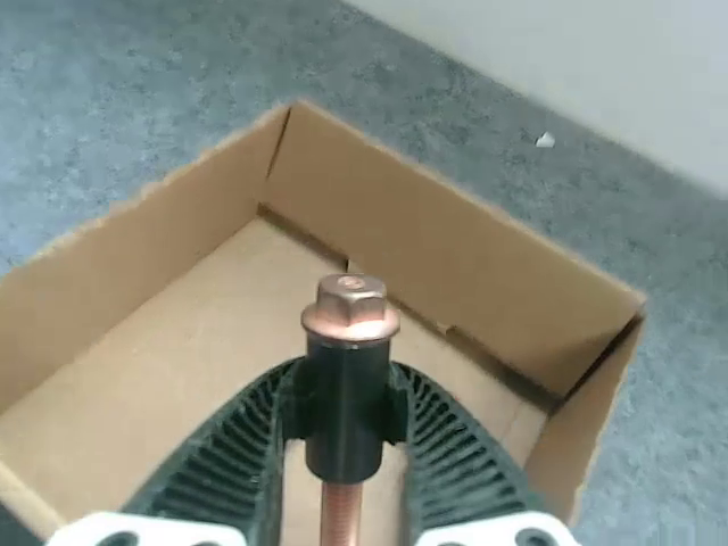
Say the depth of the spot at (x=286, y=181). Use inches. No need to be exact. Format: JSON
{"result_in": 8}

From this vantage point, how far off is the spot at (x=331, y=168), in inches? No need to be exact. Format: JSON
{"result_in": 8}

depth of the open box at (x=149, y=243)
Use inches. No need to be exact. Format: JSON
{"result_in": 7}

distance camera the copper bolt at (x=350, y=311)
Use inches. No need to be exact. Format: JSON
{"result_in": 4}

